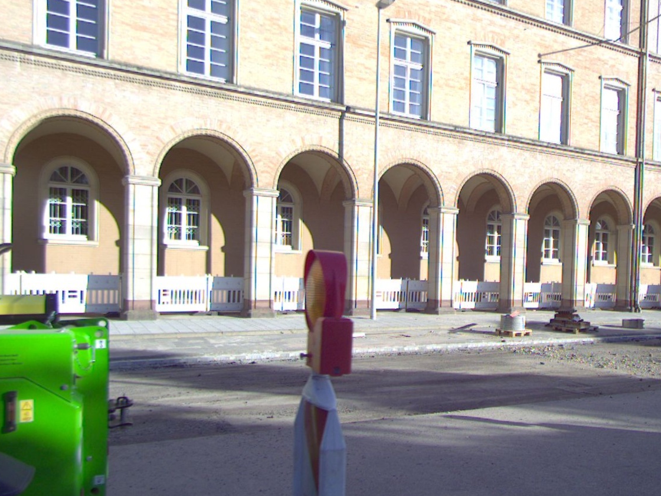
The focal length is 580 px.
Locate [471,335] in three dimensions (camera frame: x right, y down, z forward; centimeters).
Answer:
(345, 205, 1389)

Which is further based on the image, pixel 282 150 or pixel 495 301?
pixel 495 301

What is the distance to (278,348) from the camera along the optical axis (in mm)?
11831

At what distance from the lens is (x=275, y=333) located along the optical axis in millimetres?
13120

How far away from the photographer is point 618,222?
2261cm

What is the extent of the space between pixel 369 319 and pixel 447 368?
5736mm

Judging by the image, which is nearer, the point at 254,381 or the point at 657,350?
the point at 254,381

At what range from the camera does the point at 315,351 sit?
12.0m

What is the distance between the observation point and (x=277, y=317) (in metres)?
15.3

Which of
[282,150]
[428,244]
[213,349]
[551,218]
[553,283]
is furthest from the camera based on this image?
[551,218]

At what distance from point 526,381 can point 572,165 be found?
1445cm

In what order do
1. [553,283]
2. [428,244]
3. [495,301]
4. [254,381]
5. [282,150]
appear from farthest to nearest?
[553,283] → [495,301] → [428,244] → [282,150] → [254,381]

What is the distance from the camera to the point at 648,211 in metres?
27.0

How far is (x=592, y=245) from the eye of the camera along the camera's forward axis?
30.4 metres

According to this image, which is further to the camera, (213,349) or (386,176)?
(386,176)

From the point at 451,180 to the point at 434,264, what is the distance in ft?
8.89

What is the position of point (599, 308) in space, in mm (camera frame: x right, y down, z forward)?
(10161, 2168, 20892)

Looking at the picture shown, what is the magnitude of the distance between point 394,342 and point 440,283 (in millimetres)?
6300

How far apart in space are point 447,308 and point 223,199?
7945mm

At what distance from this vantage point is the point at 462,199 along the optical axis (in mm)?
22836

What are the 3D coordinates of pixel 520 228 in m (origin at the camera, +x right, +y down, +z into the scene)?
(6.73, -0.69, 20.06)

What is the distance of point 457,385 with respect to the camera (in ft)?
28.0

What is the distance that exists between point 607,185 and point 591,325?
7903mm
